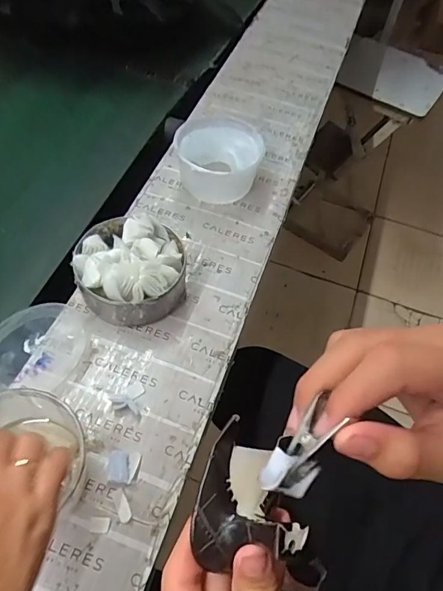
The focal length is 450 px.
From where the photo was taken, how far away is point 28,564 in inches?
10.18

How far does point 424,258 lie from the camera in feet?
5.743

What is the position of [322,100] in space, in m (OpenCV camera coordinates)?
(0.177, -0.340, 0.784)

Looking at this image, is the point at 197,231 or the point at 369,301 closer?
the point at 197,231

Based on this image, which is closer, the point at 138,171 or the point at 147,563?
the point at 147,563

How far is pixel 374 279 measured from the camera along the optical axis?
65.72 inches

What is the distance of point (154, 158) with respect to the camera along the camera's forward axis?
2.398ft

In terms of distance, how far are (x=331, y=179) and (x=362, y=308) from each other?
48.1 centimetres

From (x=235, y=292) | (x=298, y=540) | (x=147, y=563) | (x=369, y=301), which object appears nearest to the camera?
(x=298, y=540)

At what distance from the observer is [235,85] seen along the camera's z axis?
0.787m

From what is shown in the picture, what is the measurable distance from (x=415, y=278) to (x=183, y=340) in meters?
1.421

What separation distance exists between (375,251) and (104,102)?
1.254 metres

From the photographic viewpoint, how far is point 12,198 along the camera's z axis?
0.614 m

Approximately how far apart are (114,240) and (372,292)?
1317 millimetres

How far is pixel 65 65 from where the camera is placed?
2.594ft

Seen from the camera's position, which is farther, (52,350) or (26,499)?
(52,350)

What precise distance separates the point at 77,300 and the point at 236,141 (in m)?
0.303

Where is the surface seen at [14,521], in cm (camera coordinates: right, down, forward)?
(-11.9, 13.0, 25.9)

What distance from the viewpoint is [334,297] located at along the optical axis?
163.6 cm

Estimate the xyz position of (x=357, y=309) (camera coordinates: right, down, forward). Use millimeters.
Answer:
(492, 51, 1632)

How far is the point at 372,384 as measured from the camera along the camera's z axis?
7.34 inches

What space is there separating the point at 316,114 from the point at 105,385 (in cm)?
56.6

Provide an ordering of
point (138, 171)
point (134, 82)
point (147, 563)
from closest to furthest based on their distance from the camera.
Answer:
point (147, 563) < point (138, 171) < point (134, 82)
